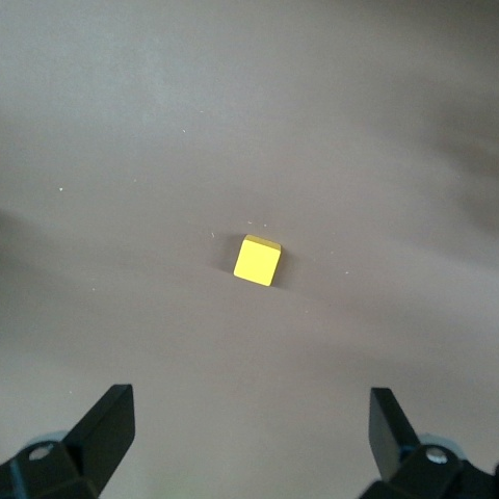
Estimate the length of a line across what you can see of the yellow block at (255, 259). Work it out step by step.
Physical size ≈ 4.9 cm
Endpoints: (239, 254), (276, 266)
Size in pixels = √((276 - 239)² + (266 - 254)²) = 39 px
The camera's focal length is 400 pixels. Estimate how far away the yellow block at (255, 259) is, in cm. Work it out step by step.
Distance from the camera = focal length · physical size / size in pixels = 400 · 4.9 / 39 = 50.3 cm
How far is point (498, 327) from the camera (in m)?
0.570
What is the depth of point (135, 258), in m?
0.570
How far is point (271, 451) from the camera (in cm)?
61.6
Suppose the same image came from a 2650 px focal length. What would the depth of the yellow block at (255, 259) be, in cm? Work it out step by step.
Distance from the camera = focal length · physical size / size in pixels = 2650 · 4.9 / 39 = 332.9 cm
